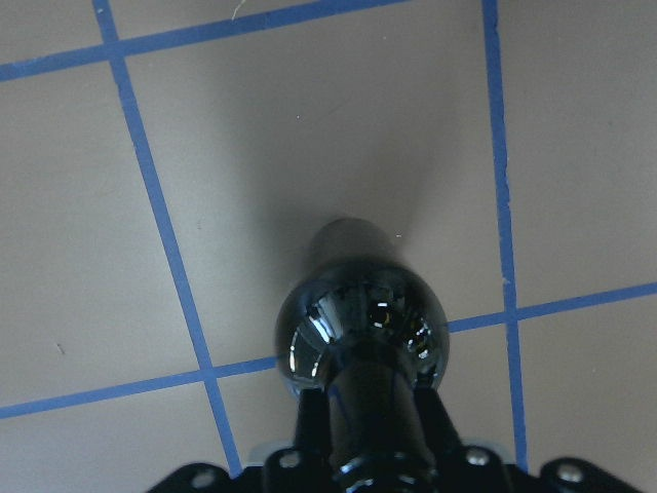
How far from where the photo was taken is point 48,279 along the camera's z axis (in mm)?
342

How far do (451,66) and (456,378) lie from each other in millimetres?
238

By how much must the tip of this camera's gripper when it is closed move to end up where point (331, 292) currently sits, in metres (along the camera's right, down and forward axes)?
(-0.013, -0.041, 0.023)

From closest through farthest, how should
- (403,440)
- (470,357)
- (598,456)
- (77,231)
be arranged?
(403,440)
(77,231)
(470,357)
(598,456)

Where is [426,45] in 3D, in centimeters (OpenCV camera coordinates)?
(6.1, -13.0, 30.9)

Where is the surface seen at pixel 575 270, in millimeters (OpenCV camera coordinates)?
(184, 19, 361)

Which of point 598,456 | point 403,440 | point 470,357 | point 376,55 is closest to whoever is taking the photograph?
point 403,440

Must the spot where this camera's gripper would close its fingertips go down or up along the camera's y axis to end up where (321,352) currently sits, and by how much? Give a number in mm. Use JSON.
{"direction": "up", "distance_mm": 19}

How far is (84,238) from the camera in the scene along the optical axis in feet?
1.10

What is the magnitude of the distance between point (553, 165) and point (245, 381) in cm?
28.1

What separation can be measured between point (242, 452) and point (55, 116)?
0.29 metres

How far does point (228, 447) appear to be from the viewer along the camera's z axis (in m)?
0.39

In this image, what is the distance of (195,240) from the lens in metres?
0.34

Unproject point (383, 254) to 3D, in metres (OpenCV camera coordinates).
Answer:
(0.024, 0.004, 0.224)

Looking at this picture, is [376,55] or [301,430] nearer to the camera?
[301,430]

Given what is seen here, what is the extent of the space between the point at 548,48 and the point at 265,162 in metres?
0.20

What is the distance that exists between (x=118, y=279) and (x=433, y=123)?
250 mm

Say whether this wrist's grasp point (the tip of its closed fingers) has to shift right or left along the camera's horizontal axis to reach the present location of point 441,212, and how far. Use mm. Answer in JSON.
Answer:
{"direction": "right", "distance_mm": 67}

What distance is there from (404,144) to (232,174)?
0.395 ft

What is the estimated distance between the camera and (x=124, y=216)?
0.33m

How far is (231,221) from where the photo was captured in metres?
0.34

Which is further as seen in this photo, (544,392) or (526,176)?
(544,392)

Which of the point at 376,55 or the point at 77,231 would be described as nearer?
the point at 376,55

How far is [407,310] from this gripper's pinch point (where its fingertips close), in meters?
0.04

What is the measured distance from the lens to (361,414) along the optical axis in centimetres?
12.6

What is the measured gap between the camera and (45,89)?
0.30 metres

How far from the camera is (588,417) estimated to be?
40.2 cm
